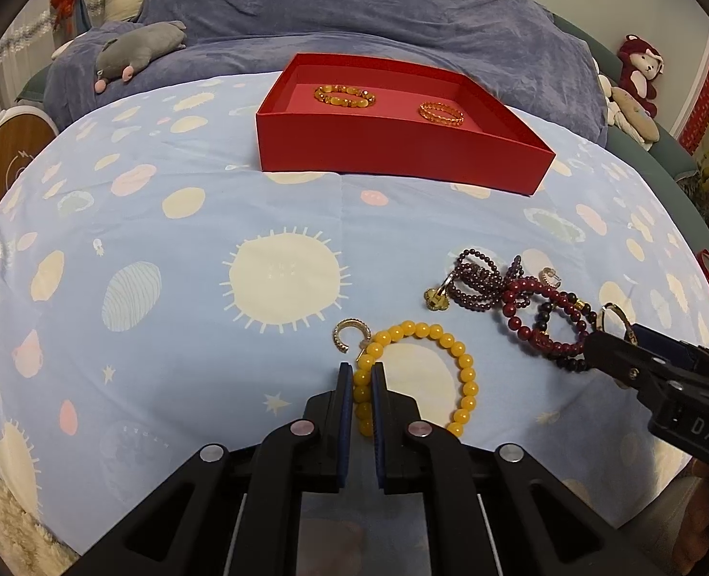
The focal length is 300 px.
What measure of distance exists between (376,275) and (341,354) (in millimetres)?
50

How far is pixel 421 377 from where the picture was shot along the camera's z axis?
13.1 centimetres

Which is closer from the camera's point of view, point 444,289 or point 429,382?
point 429,382

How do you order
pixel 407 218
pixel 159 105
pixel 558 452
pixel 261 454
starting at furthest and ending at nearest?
pixel 159 105, pixel 407 218, pixel 558 452, pixel 261 454

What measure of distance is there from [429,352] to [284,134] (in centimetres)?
16.5

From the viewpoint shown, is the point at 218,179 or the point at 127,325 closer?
the point at 127,325

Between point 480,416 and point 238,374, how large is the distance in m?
0.114

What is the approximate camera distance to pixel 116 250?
0.153 meters

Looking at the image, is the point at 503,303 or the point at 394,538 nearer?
the point at 394,538

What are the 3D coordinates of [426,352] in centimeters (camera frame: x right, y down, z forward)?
(3.5, 3.1, 13.9)

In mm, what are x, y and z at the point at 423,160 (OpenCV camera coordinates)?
(51, -96, 204)

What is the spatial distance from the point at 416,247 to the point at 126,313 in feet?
0.579

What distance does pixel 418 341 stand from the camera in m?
0.142

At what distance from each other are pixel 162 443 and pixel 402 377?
0.381 feet

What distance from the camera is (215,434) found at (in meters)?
0.106

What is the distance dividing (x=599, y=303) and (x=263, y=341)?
0.235 metres

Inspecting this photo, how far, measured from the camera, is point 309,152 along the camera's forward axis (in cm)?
19.4

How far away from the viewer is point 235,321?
0.137 metres

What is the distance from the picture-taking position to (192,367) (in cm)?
12.1

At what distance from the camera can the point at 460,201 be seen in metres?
0.209

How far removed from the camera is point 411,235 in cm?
18.2

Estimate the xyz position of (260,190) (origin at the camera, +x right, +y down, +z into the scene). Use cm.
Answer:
(-6.6, -6.8, 19.3)

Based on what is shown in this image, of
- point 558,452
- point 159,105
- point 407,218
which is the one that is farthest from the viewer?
point 159,105
